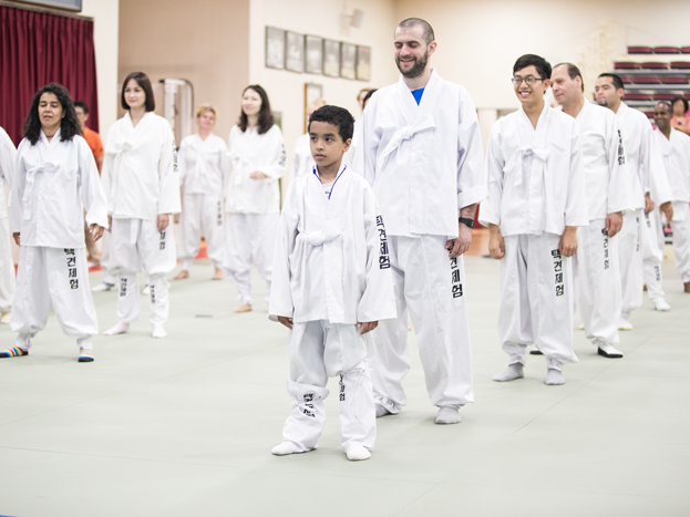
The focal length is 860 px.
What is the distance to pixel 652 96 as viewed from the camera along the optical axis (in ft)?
54.4

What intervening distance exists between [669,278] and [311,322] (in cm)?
797

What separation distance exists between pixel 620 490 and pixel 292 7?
12374 mm

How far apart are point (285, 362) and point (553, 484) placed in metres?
2.55

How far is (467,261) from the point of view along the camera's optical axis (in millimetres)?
12087

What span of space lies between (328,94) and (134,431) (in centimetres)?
1213

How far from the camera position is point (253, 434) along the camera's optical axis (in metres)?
3.59

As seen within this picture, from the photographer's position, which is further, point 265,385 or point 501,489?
point 265,385

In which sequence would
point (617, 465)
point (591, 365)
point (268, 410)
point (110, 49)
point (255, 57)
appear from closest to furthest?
1. point (617, 465)
2. point (268, 410)
3. point (591, 365)
4. point (110, 49)
5. point (255, 57)

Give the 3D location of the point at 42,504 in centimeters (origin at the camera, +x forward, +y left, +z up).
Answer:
(272, 96, -78)

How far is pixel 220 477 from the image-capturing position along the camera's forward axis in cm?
300

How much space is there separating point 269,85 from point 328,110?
10.6 meters

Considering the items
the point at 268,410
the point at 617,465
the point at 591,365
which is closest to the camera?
the point at 617,465

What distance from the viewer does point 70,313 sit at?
16.9 ft

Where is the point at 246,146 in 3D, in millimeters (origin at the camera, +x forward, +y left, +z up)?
(7606, 874, 992)

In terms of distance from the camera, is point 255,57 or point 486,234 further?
point 486,234

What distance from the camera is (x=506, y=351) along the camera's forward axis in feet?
15.9

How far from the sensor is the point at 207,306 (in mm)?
7757

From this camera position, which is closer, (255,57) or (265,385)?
(265,385)

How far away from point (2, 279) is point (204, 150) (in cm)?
358

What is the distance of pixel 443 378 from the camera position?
3780 millimetres

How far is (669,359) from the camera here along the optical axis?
537 cm

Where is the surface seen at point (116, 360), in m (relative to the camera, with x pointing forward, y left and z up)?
(5.27, 1.41, -0.63)
